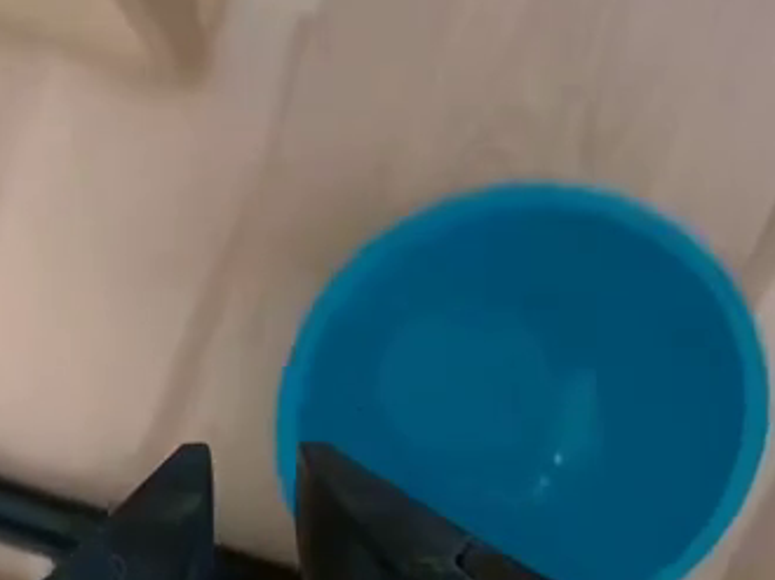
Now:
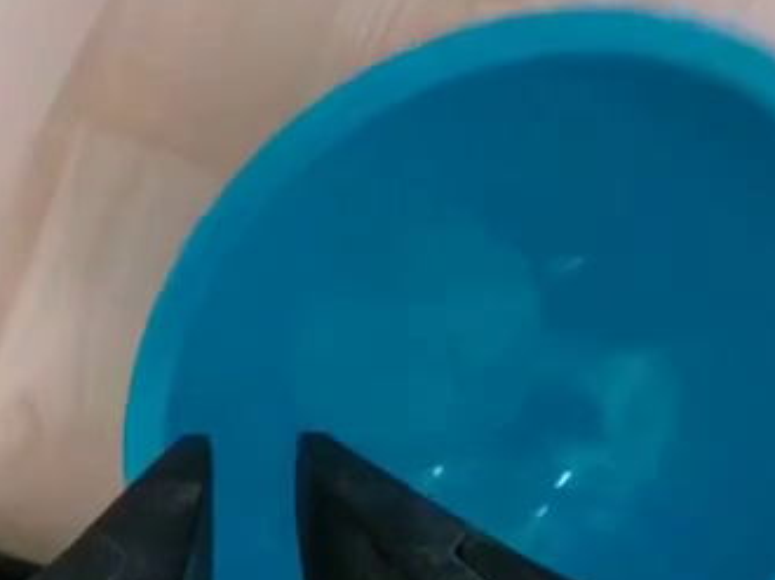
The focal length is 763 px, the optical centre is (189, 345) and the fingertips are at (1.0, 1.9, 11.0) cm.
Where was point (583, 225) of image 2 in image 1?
[556, 305]
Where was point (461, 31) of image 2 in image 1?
[472, 194]
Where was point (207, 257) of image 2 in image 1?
[322, 325]
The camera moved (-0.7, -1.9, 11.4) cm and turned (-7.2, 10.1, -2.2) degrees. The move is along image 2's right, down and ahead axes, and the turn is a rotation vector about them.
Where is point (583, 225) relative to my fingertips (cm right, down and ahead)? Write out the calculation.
Match in image 1: (556, 305)
Lens distortion: small
Without the rotation = (556, 305) rotated by (7.2, -10.1, 2.2) degrees = (408, 224)
Parallax in x = 408 - 583 = -175 px
Pixels from centre = 408 - 189 = 219 px
Depth = (focal length × move right - pixels from centre × move ahead) / parallax = (763 × (-0.7) - 219 × 11.4) / (-175) = (-534.1 - 2496.6) / (-175) = -3030.7 / (-175) = 17.3 cm
Right of the camera = (x - centre x) × depth / focal length = (583 - 189) × 17.3 / 763 = 8.9 cm
Down from the camera = (y - centre y) × depth / focal length = (225 - 345) × 17.3 / 763 = -2.7 cm
From the fingertips = (right, down, depth) - fingertips = (8.9, -2.7, 17.3) - (1.0, 1.9, 11.0) = (7.9, -4.6, 6.3) cm
Between the fingers? no
